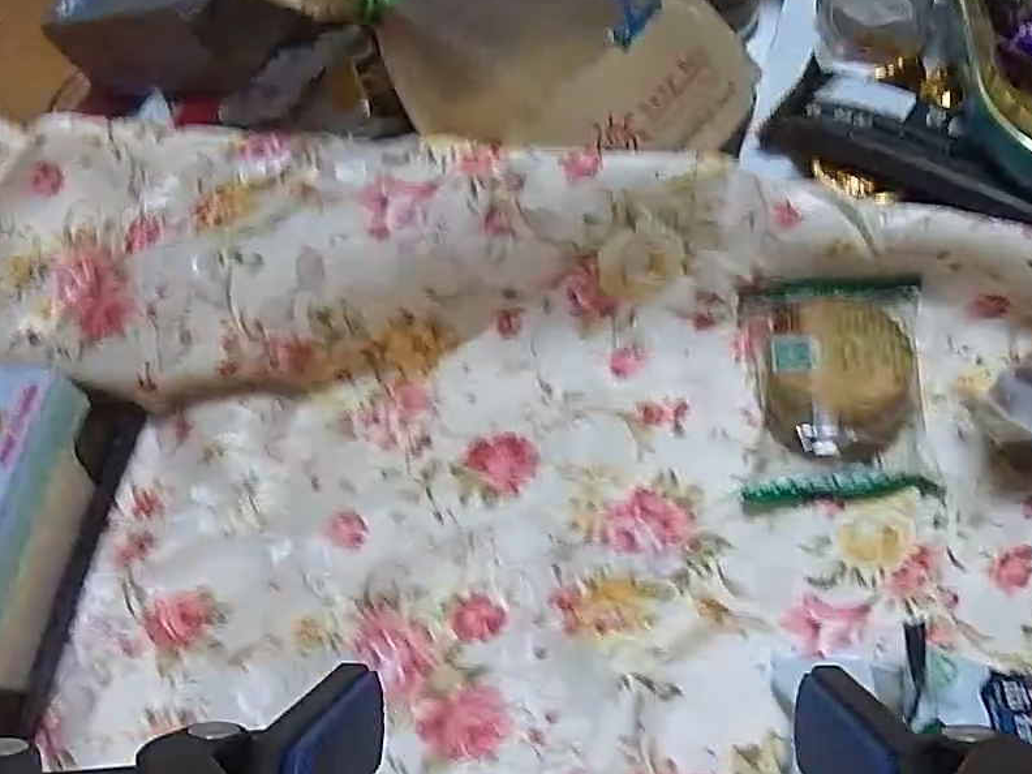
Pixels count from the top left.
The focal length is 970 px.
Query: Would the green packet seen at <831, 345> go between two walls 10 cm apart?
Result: Yes.
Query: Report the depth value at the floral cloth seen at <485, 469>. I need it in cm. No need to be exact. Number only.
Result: 33
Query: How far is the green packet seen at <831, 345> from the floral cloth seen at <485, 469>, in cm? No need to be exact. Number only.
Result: 13
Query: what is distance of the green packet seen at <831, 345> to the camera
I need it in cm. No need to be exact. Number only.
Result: 32
